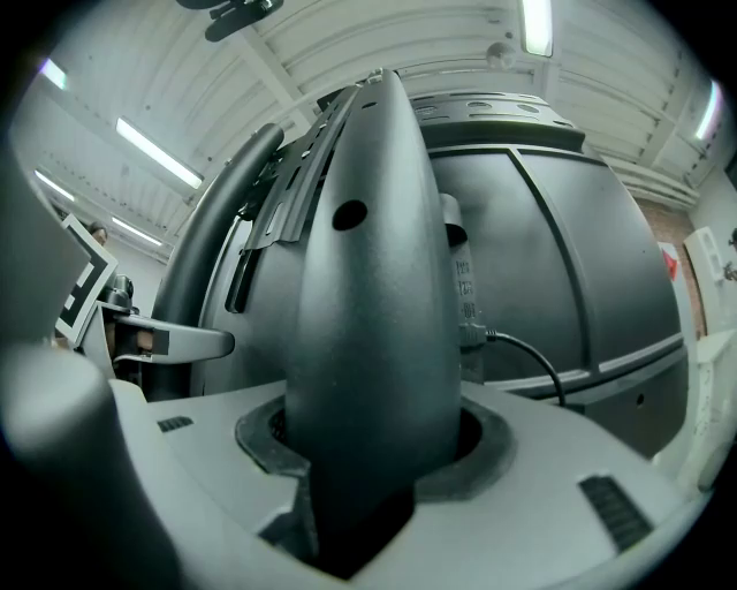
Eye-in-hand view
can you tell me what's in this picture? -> it's a fisheye view from a gripper in an indoor space, with a big dark rounded metal piece up close, a large dark paneled unit behind it, and a white ceiling with strip lights.
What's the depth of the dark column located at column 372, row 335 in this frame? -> 5.9 centimetres
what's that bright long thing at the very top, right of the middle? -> that's a lit strip light on the ceiling.
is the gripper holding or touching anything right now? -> i can't see it clearly holding anything, and it's hard to tell whether it's touching the dark equipment in front of it.
